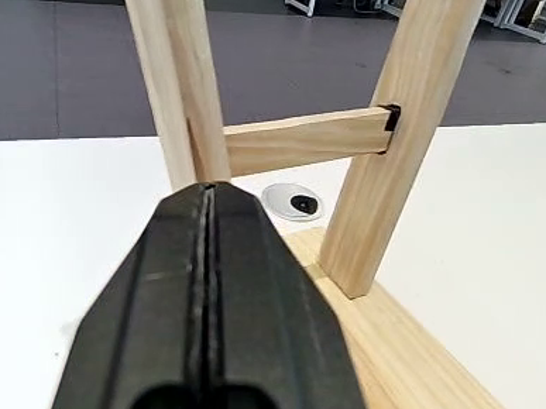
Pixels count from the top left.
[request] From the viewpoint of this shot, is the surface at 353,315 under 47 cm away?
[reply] Yes
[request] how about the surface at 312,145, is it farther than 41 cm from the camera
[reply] No
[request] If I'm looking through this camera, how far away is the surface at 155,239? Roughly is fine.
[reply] The depth is 7 cm.
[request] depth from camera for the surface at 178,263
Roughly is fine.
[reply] Somewhere near 7 cm.
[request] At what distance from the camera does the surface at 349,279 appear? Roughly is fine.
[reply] Roughly 29 cm.
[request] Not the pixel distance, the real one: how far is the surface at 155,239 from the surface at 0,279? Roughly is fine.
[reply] Approximately 27 cm.
